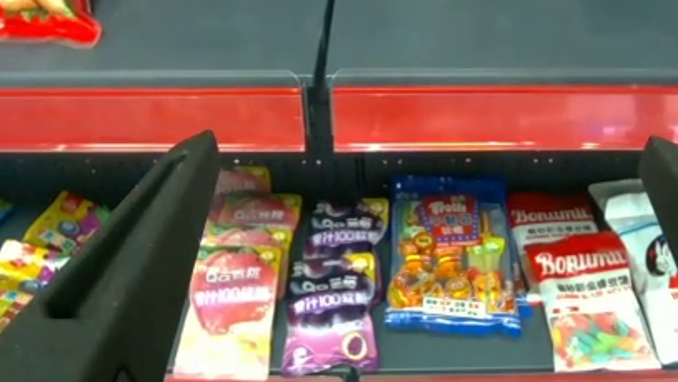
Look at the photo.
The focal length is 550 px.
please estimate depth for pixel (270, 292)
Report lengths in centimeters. Close to 65.4 centimeters.
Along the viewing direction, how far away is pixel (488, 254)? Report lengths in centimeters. The depth is 66.1 centimeters.
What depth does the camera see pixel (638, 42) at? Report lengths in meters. 0.331 meters.
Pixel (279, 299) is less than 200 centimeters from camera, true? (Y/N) Y.
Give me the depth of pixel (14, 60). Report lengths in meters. It's roughly 0.369 meters from the lens.
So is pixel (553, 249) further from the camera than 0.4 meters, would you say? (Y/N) Y.
